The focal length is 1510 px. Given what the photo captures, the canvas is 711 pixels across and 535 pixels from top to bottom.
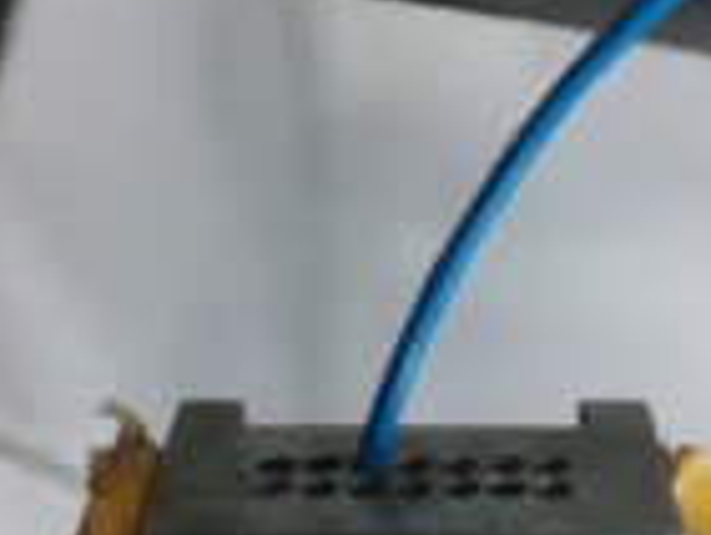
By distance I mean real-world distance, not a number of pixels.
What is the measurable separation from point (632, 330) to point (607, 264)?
1.7 cm

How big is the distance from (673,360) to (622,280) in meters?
0.02

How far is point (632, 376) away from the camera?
1.211 ft

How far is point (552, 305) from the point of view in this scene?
0.38 meters

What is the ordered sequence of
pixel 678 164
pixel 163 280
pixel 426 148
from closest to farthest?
pixel 678 164
pixel 426 148
pixel 163 280

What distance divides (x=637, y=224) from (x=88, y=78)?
169mm

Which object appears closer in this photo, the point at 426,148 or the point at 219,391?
the point at 426,148

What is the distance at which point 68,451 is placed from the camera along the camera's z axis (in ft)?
1.59

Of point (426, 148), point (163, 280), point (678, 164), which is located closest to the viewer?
point (678, 164)

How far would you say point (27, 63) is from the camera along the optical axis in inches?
17.62

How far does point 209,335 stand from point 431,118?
0.10m

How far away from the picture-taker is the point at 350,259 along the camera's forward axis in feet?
1.33

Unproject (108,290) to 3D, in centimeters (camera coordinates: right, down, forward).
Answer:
(-7.4, 0.7, 45.8)

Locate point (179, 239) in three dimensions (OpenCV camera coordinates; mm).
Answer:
(-51, -8, 437)

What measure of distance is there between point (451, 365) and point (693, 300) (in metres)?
0.07

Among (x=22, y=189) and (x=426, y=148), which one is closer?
(x=426, y=148)

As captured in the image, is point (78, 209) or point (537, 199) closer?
point (537, 199)

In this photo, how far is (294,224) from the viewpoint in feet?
1.36

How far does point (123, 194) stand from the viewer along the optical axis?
444 millimetres

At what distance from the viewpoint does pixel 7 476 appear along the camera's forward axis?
50.1cm

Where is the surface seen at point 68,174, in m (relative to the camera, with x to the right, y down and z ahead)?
(-0.085, -0.028, 0.452)

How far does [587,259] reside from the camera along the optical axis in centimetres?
36.8

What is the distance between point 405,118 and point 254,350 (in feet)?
0.29
